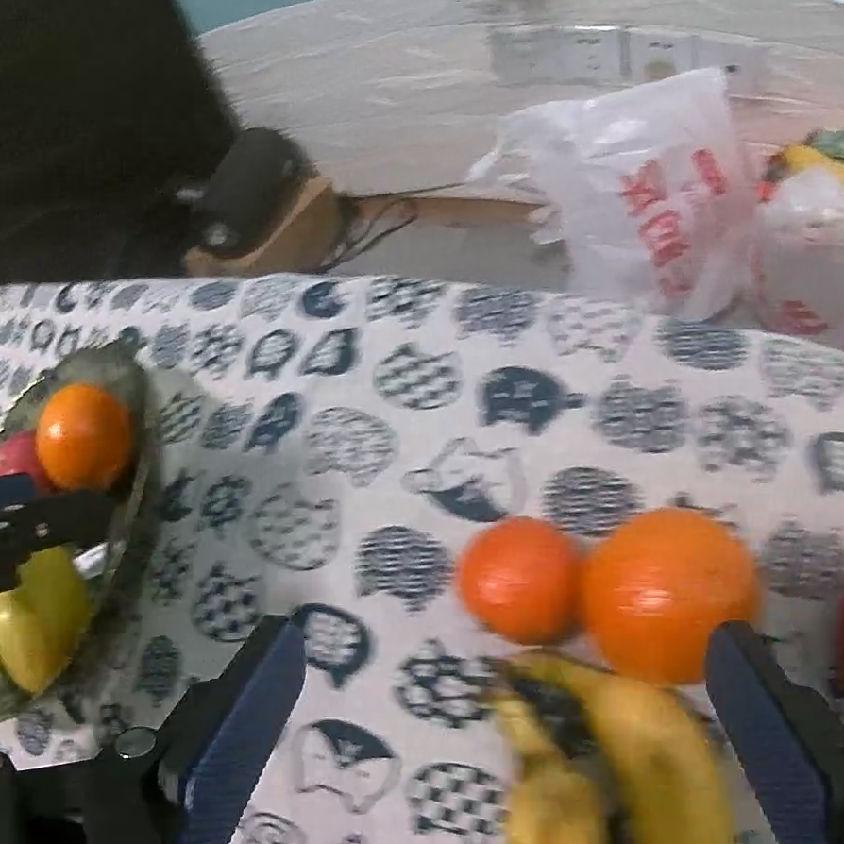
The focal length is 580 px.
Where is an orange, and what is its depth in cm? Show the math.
Location: (670, 572)
Edges: (607, 660), (724, 526)
Apparent size = sqrt((724 - 607)**2 + (660 - 526)**2) = 178 px
True size ~ 6.0 cm
Depth = focal length * true size / apparent size = 580 * 6.0 / 178 = 19.6 cm
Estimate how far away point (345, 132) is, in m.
0.796
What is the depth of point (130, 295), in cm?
36.5
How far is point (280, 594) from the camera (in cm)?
23.5
